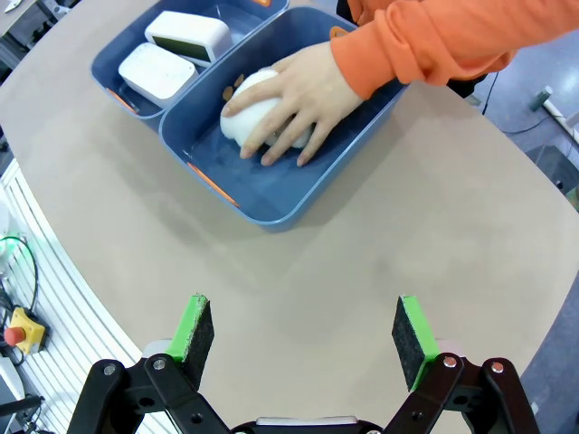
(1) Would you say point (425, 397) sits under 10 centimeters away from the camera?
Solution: Yes
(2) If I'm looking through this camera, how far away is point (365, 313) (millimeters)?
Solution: 390 millimeters
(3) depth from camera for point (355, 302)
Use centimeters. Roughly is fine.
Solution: 39 centimeters
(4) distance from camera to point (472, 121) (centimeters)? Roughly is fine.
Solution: 44 centimeters
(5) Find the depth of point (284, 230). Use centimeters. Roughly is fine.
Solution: 40 centimeters
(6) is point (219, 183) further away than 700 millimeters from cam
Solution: No
